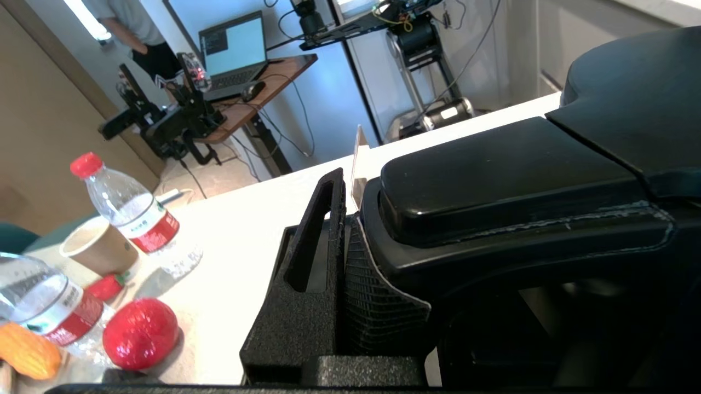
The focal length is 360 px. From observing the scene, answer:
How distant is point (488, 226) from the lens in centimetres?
6.6

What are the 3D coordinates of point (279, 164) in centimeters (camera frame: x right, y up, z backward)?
(-33.1, 17.4, -162.2)

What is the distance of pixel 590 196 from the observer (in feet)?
0.205

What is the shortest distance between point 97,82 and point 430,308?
10.490 ft

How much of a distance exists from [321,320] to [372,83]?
1.812 m

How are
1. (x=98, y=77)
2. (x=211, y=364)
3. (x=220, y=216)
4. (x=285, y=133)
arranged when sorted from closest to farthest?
(x=211, y=364), (x=220, y=216), (x=285, y=133), (x=98, y=77)

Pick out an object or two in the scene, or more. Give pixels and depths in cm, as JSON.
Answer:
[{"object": "red fruit", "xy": [142, 333], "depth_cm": 39.8}, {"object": "paper cup", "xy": [98, 248], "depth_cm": 53.2}]

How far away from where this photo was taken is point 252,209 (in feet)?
1.999

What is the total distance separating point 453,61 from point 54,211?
236.8cm

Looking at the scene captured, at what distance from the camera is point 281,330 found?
0.074m

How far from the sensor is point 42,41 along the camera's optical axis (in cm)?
221.1

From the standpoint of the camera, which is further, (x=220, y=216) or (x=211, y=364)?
(x=220, y=216)

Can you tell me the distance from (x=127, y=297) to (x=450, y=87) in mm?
1216

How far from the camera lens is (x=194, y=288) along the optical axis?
51.3 cm

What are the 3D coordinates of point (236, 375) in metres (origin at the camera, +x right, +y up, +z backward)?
(-0.127, -0.189, -0.387)

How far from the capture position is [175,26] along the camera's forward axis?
1.543 m

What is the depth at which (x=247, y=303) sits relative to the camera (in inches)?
17.97

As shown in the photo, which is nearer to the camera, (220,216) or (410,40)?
(220,216)
